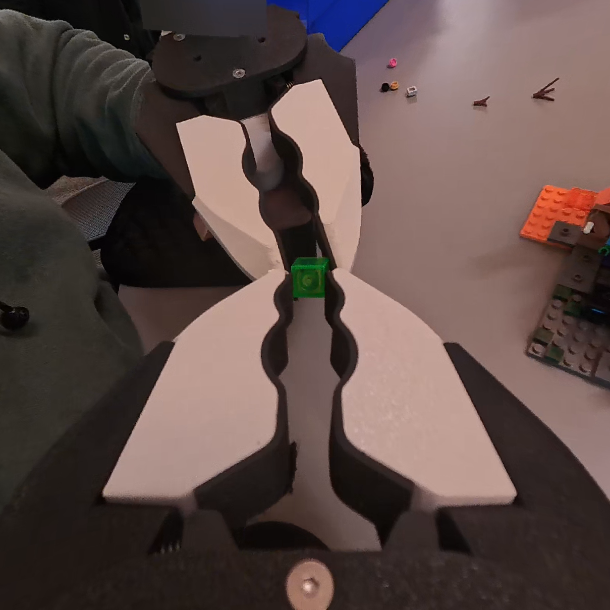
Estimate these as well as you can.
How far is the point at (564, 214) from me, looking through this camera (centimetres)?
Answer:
26.7 centimetres.
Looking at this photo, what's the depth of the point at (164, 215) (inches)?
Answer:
13.3 inches.
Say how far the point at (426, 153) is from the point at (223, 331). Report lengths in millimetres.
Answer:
295 millimetres.
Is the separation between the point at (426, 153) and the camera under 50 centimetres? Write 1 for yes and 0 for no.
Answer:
1
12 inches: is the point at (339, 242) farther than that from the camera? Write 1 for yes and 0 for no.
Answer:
0
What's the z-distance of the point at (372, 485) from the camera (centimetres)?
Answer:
6.9 centimetres.
